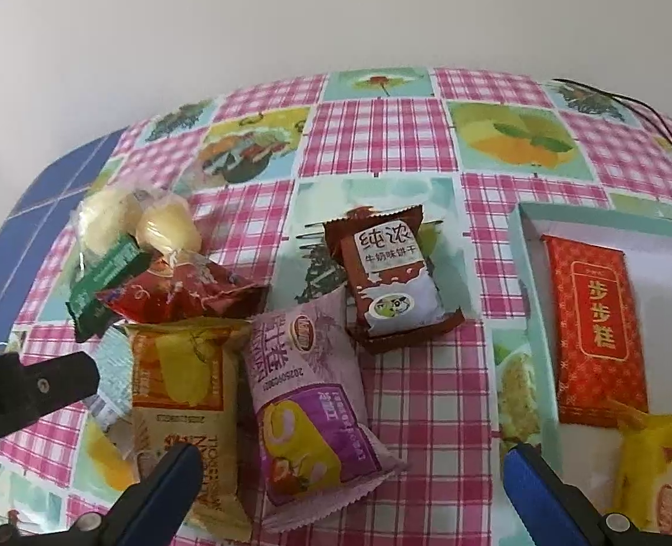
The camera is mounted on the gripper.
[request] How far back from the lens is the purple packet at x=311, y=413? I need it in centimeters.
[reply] 12.8
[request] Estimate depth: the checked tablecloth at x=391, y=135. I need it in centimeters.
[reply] 29.4
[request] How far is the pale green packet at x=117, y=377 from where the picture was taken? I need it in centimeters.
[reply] 16.9
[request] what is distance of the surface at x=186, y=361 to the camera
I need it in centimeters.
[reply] 14.4
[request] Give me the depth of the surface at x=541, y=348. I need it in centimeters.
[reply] 14.2
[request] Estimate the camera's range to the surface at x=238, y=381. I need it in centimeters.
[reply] 16.0
